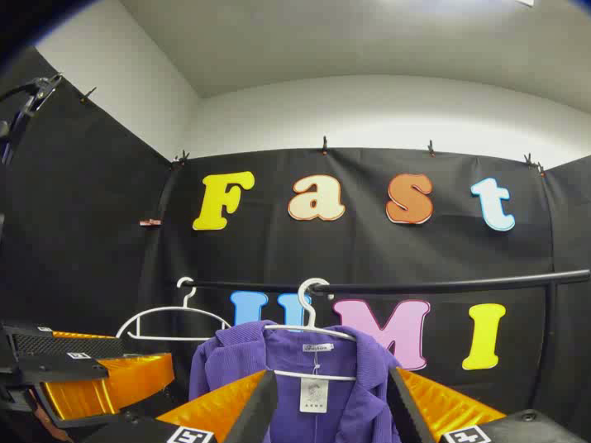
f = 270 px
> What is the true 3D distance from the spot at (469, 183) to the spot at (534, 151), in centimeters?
Somewhere around 69.1 cm.
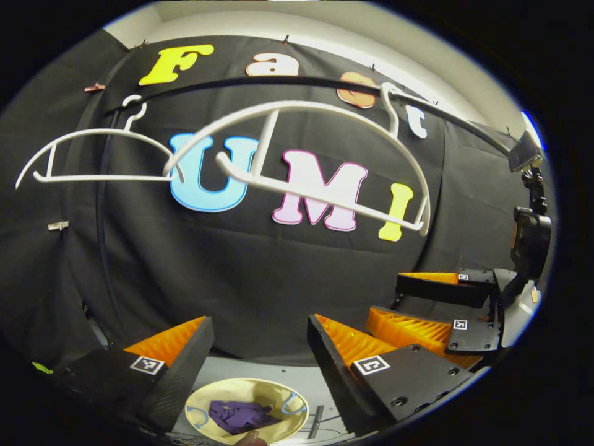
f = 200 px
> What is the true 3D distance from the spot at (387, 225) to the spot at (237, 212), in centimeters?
Somewhere around 62.5 cm.
